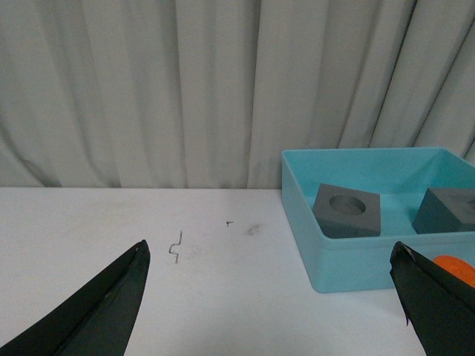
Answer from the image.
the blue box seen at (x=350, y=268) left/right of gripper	Right.
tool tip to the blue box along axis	18.2 cm.
